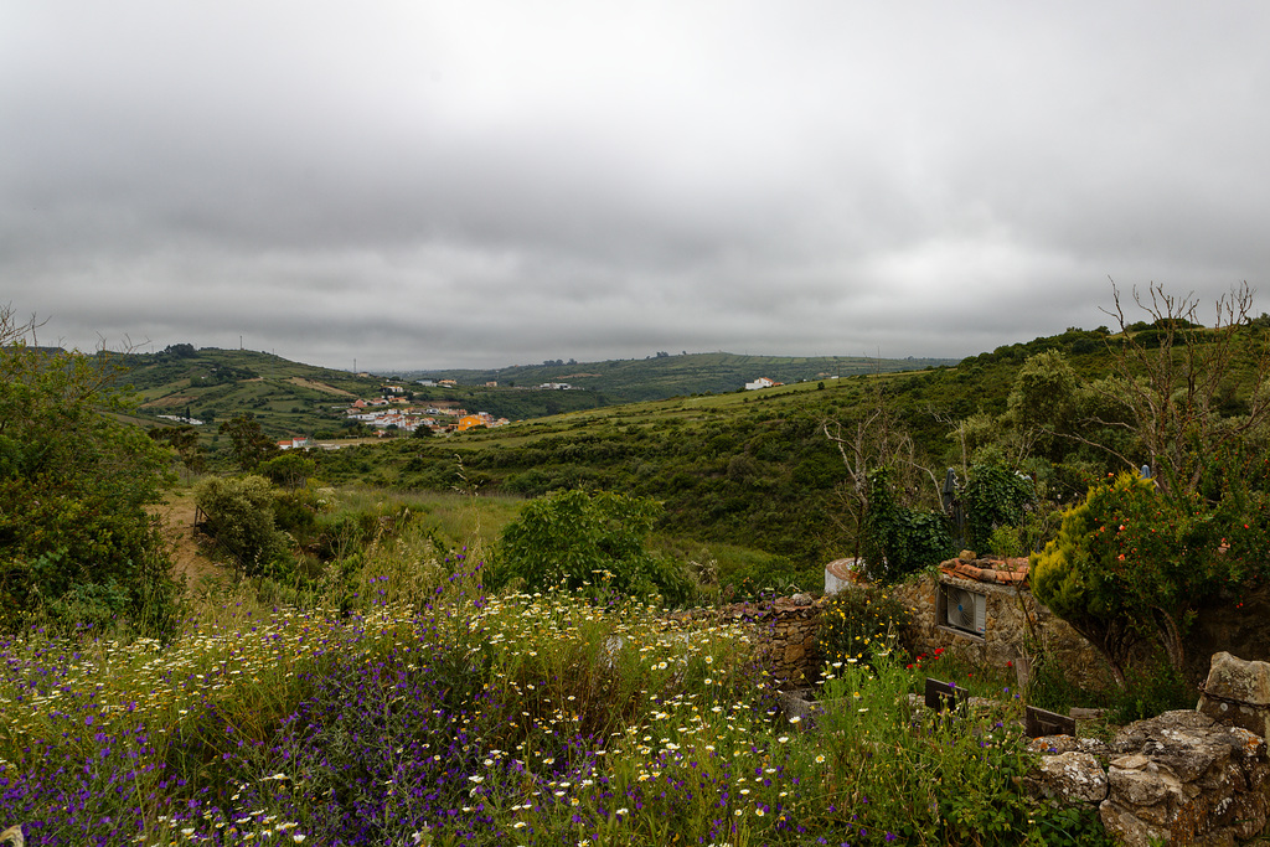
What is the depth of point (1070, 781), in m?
2.814
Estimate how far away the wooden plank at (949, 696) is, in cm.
361.1
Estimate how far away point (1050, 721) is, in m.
3.607
